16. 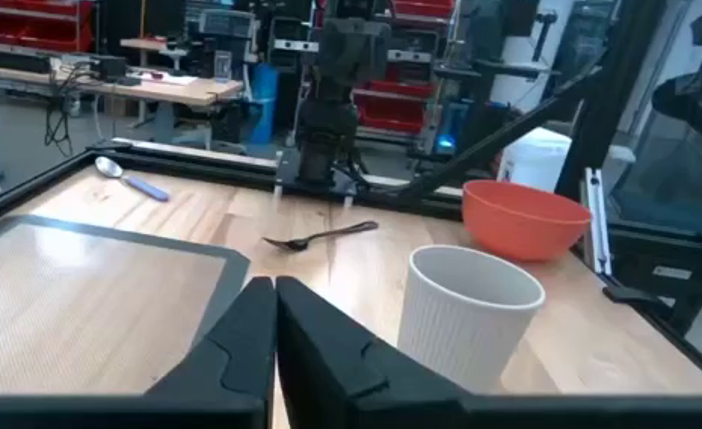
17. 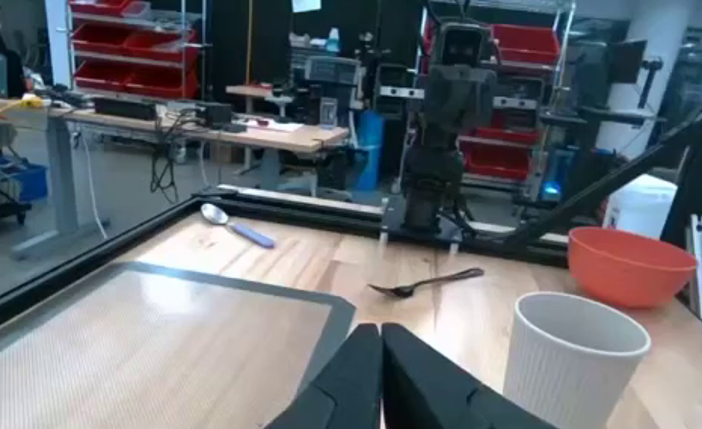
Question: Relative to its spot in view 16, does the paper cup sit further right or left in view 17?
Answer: right

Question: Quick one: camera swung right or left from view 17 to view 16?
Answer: right

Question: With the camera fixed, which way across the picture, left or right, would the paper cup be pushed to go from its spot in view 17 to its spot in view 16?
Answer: left

